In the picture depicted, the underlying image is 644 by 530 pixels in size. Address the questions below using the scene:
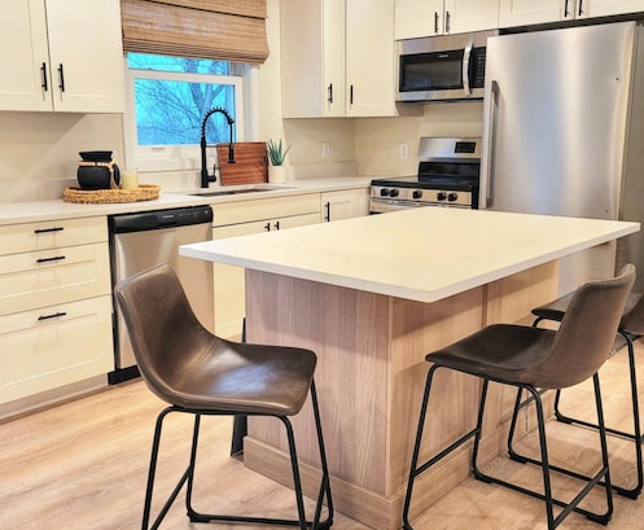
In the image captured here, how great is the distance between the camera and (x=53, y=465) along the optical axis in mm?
2543

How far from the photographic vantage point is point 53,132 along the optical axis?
11.4 feet

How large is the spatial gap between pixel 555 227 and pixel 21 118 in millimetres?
2599

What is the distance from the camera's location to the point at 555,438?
268cm

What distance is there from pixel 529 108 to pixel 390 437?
2397mm

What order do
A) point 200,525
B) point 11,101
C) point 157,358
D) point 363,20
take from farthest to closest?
point 363,20 > point 11,101 > point 200,525 > point 157,358

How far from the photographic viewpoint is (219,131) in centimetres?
440

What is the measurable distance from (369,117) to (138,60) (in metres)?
1.75

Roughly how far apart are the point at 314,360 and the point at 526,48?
2.59m

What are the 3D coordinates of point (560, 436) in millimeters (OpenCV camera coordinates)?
(971, 696, 2700)

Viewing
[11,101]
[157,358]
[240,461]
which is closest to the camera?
[157,358]

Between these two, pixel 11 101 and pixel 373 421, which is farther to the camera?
pixel 11 101

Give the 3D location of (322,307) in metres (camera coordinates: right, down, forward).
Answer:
(0.00, 0.13, 2.09)

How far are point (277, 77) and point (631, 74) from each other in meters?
2.32

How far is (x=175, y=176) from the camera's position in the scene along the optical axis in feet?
13.5

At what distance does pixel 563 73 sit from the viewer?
3.53 metres

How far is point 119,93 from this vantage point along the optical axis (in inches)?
133

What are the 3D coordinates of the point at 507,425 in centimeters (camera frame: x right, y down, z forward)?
(72, 62, 258)

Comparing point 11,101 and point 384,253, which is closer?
point 384,253

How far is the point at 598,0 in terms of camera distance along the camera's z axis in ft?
11.8

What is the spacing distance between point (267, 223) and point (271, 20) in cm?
156

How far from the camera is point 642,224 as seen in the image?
12.2 feet

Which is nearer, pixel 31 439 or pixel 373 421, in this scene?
pixel 373 421
